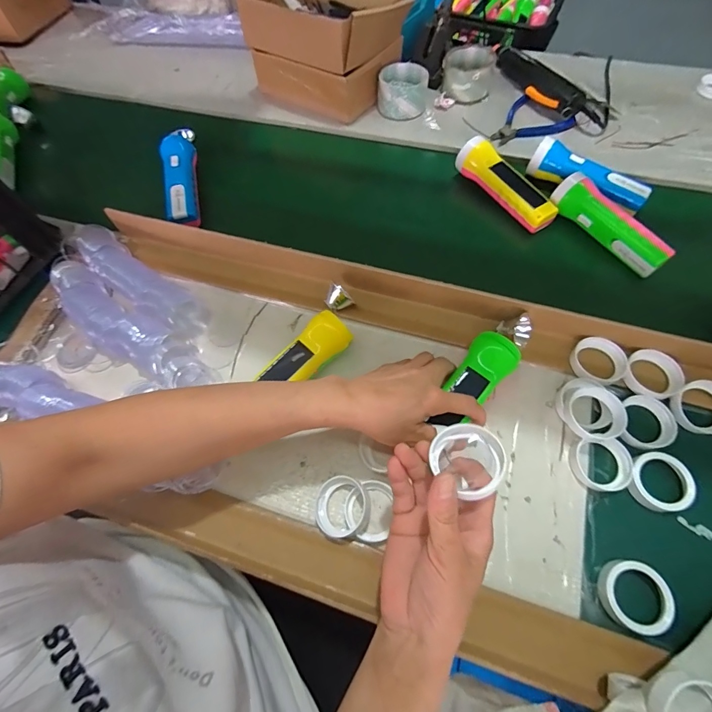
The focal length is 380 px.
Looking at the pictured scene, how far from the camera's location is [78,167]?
2.482 ft

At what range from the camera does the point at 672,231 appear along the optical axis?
52.8 cm

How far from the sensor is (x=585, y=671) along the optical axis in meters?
0.307

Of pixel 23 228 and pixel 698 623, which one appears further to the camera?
pixel 23 228

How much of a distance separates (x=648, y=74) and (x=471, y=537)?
894 mm

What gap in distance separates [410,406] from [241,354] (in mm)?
234

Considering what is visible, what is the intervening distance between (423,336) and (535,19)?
3.950 ft

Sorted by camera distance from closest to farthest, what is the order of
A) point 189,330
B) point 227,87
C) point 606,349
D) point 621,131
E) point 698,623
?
point 698,623
point 606,349
point 189,330
point 621,131
point 227,87

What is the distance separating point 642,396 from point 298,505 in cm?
38.0

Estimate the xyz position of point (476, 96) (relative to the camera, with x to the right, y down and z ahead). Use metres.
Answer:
(0.214, -0.460, 0.669)

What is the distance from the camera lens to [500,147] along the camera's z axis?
0.618 m

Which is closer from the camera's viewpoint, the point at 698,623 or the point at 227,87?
the point at 698,623

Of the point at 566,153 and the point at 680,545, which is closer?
the point at 680,545

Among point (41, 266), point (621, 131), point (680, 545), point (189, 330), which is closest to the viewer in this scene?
point (680, 545)

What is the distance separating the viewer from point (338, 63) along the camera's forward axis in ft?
1.903

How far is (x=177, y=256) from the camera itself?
1.701 ft

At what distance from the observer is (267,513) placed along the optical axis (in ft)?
1.246

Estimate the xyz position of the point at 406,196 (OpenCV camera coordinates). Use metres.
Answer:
(0.081, -0.254, 0.602)

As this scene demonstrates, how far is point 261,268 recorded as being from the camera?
19.46 inches

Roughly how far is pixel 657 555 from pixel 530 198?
1.446 feet

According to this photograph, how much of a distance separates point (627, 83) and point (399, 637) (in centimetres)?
91.2

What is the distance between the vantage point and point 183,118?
70.0 centimetres

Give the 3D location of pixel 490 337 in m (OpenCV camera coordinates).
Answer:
(0.142, -0.020, 0.401)
